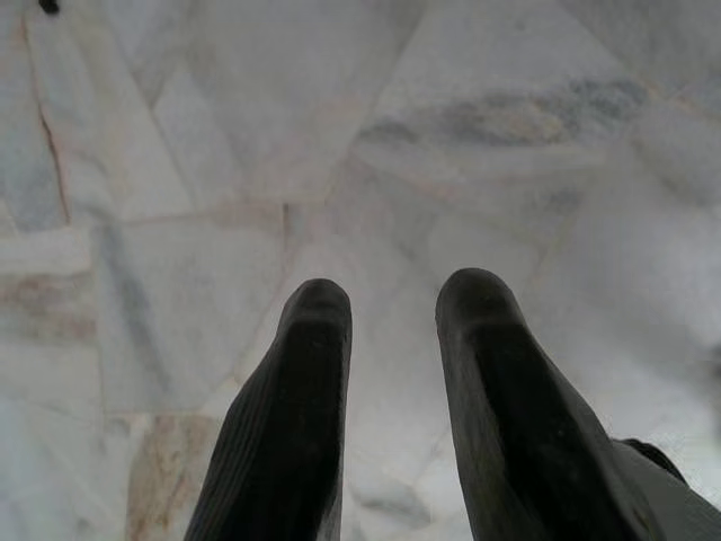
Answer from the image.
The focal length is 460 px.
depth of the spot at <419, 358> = 64.5 cm
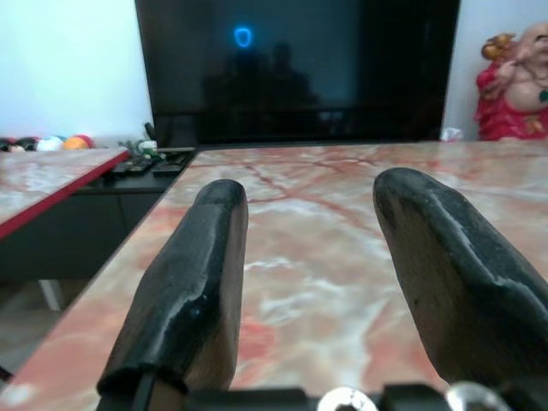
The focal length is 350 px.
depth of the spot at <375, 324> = 26.6 cm
